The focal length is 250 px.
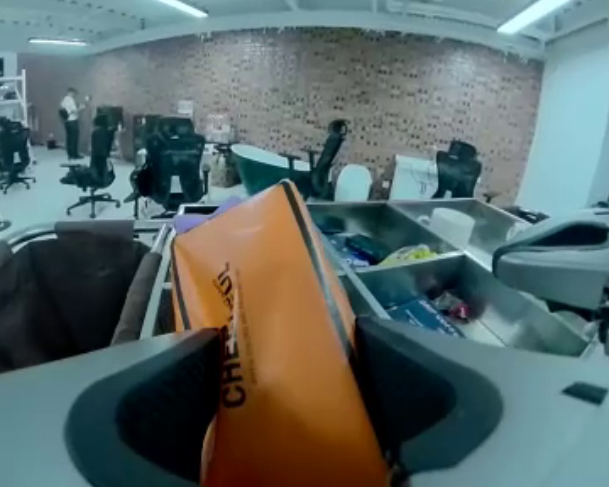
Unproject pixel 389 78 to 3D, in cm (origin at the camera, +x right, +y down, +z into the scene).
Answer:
(116.7, -213.2, 286.1)

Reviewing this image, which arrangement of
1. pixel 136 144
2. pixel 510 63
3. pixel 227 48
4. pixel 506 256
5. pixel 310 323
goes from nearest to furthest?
1. pixel 310 323
2. pixel 506 256
3. pixel 510 63
4. pixel 227 48
5. pixel 136 144

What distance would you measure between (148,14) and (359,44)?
11.228 ft

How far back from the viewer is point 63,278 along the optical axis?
1.217ft

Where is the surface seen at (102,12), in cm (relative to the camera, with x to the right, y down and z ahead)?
(-310.1, -340.4, 223.3)

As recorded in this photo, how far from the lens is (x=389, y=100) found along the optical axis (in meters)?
2.99

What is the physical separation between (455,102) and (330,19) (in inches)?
79.04

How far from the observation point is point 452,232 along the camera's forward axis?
0.46 metres

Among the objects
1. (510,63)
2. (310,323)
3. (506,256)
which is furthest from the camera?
(510,63)

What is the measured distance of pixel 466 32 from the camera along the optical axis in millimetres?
2269

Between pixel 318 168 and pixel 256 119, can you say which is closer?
pixel 318 168

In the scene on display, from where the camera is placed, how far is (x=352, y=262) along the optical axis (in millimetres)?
458

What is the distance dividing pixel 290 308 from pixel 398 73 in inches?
146.73

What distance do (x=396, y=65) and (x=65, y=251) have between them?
374.0 cm

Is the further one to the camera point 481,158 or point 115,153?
point 115,153

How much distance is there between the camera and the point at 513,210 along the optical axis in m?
0.75

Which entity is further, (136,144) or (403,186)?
(136,144)

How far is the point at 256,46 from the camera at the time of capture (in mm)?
2977

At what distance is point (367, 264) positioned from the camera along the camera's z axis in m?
0.47

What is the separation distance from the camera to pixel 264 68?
310.9cm

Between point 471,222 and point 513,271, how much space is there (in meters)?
0.36

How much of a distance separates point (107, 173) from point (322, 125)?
2.81m

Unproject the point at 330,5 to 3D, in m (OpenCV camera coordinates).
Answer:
(0.406, -3.144, 2.536)
